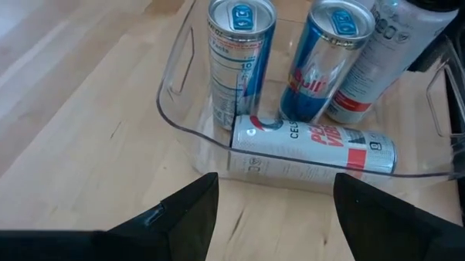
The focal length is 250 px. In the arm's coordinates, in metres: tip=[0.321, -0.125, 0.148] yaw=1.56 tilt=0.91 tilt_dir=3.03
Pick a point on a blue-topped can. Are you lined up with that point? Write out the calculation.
Blue-topped can: at (338, 28)
Going straight down, the gripper lands at: (236, 246)
Offset right in the image ≈ 0.071 m
Offset up in the image ≈ 0.150 m
Image right, in the arm's axes = (cos(yaw), sin(yaw)) = (cos(1.56), sin(1.56)) = (0.011, 1.000)
Image up, in the arm's axes = (-sin(yaw), cos(yaw)) = (-1.000, 0.011)
Move = offset right * image right + offset up * image up = 0.071 * (0.011, 1.000) + 0.150 * (-1.000, 0.011) = (-0.149, 0.073) m
Target = tip + move = (0.321, -0.125) + (-0.149, 0.073) = (0.172, -0.052) m
Length of the move = sqrt((-0.149)^2 + 0.073^2) = 0.166 m
Lined up (within 0.02 m)? 0.166 >= 0.02, so no
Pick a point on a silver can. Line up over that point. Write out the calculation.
Silver can: at (242, 18)
Going straight down, the gripper lands at: (236, 246)
Offset right in the image ≈ -0.012 m, after correcting for the viewing angle (in raw pixels, the point is right of the landing spot)
Offset up in the image ≈ 0.139 m
Image right, in the arm's axes = (cos(yaw), sin(yaw)) = (cos(1.56), sin(1.56)) = (0.011, 1.000)
Image up, in the arm's axes = (-sin(yaw), cos(yaw)) = (-1.000, 0.011)
Move = offset right * image right + offset up * image up = -0.012 * (0.011, 1.000) + 0.139 * (-1.000, 0.011) = (-0.139, -0.010) m
Target = tip + move = (0.321, -0.125) + (-0.139, -0.010) = (0.182, -0.135) m
Length of the move = sqrt((-0.139)^2 + (-0.010)^2) = 0.139 m
Lined up to begin with (within 0.02 m)? 0.139 >= 0.02, so no
